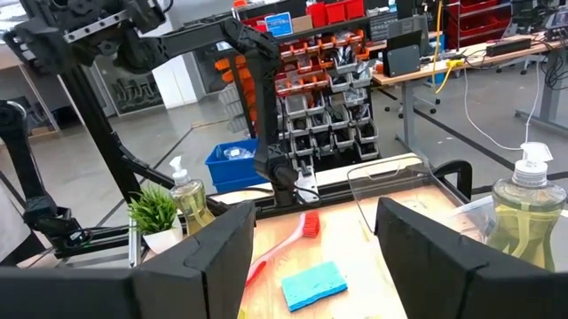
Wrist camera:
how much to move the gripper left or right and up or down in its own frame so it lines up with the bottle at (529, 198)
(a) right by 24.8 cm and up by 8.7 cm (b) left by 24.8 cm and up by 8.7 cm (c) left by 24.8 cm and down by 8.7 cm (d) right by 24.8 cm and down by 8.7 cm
d
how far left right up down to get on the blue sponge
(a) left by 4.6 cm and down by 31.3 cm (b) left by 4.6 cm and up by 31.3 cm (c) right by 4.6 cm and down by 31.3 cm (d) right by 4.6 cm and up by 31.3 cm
c
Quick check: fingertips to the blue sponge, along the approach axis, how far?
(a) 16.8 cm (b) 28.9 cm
b
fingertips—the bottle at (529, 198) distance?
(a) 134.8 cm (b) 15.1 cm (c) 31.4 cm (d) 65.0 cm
c
